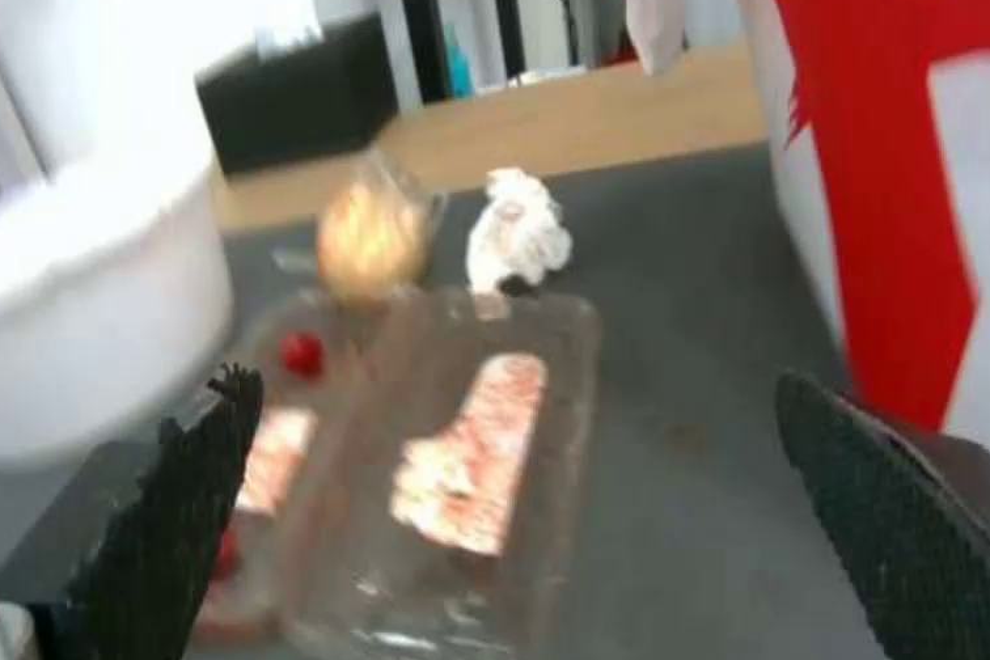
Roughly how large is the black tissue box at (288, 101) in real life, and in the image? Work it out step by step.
True size ≈ 23.5 cm
Endpoints: (207, 123), (390, 74)
Apparent size = √((390 − 207)² + (123 − 74)²) = 189 px
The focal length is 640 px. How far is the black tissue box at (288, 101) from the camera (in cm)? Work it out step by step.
Depth = focal length × true size / apparent size = 640 × 23.5 / 189 = 79.6 cm
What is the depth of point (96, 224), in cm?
54.0
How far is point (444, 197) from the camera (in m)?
0.580
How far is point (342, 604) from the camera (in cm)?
28.2
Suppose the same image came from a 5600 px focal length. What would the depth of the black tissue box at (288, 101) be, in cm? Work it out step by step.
Depth = focal length × true size / apparent size = 5600 × 23.5 / 189 = 696.3 cm
